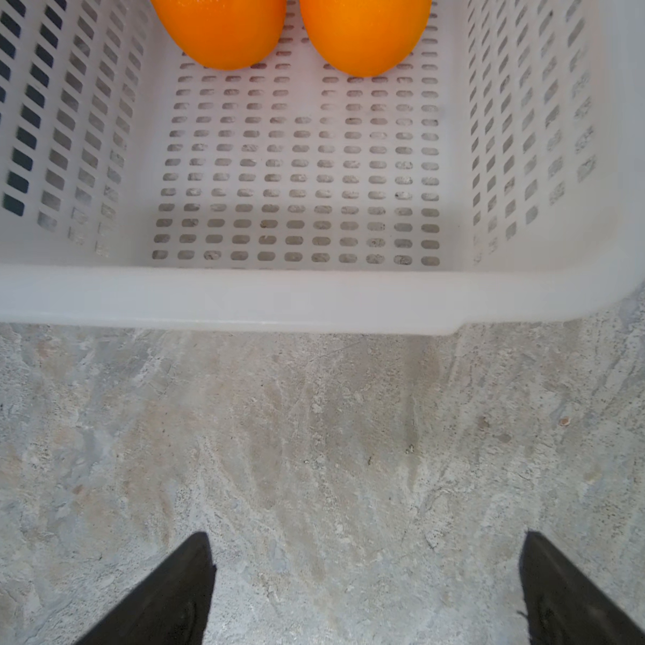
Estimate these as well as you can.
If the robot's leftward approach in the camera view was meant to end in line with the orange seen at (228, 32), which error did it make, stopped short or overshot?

stopped short

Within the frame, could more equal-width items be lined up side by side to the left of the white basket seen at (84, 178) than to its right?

no

